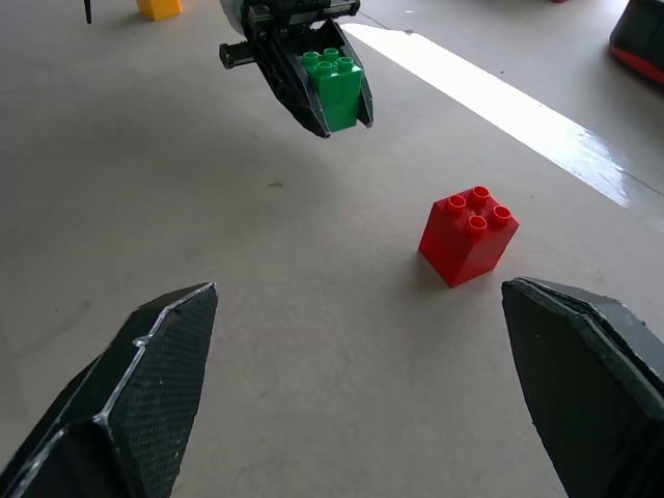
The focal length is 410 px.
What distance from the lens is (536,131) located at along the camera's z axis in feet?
1.002

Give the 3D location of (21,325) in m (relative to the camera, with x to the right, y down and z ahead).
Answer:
(-0.147, 0.036, 0.193)

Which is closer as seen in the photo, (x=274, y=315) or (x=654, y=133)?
(x=274, y=315)

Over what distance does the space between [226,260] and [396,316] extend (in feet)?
0.309

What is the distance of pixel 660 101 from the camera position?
336mm

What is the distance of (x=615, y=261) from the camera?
0.748ft

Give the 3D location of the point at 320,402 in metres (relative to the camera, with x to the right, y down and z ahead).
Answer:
(-0.003, 0.065, 0.174)

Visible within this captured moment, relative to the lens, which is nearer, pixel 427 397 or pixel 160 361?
pixel 160 361

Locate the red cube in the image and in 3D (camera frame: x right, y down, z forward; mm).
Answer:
[467,233], at (67, -7, 193)

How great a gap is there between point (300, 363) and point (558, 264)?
0.504 ft

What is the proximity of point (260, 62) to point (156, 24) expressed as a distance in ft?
0.706

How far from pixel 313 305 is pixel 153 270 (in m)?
0.087

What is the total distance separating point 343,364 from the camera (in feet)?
0.608

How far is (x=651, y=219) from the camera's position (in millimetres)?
251

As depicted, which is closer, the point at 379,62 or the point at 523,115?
the point at 523,115

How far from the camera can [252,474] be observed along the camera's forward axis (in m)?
0.156

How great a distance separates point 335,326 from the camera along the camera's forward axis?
7.77 inches

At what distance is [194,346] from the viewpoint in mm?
85
